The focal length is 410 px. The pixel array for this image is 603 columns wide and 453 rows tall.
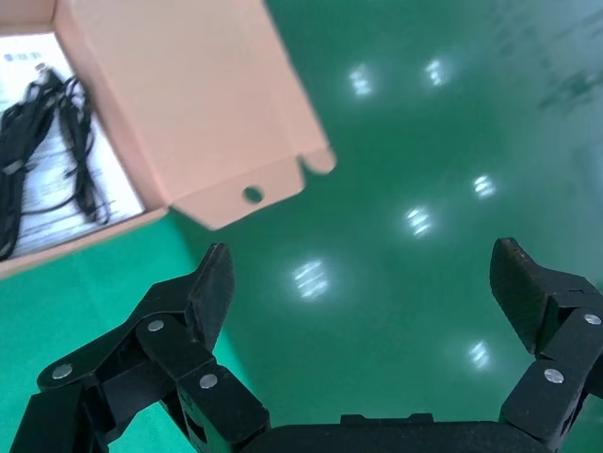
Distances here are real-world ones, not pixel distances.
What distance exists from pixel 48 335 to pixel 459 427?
0.42 m

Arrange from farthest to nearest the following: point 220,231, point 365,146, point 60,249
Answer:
point 365,146 → point 220,231 → point 60,249

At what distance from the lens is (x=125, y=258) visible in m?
0.44

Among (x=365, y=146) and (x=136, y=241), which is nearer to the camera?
(x=136, y=241)

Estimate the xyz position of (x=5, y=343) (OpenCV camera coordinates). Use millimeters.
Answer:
(-256, 102, 374)

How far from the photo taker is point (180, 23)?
1.564ft

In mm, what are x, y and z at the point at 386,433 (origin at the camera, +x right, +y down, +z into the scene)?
(14, 35, 68)

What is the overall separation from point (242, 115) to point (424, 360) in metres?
0.48

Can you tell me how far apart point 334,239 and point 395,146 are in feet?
0.77

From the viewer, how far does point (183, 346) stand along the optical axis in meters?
0.10

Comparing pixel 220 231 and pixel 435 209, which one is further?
pixel 435 209

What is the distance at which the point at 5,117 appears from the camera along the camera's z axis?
1.330 ft

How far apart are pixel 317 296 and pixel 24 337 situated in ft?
1.09

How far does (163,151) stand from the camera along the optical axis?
0.43 m

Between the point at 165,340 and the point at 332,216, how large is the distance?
518mm

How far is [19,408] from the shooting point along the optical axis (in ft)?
1.21

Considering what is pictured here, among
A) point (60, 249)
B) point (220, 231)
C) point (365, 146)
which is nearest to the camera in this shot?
point (60, 249)

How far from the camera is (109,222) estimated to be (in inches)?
17.22

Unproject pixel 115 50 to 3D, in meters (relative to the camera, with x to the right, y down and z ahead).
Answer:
(-0.186, -0.177, 0.429)

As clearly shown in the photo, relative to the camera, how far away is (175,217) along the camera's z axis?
0.48 metres

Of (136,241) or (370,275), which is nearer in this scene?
(136,241)

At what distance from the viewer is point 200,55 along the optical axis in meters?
0.48

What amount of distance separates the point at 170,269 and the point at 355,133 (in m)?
0.37
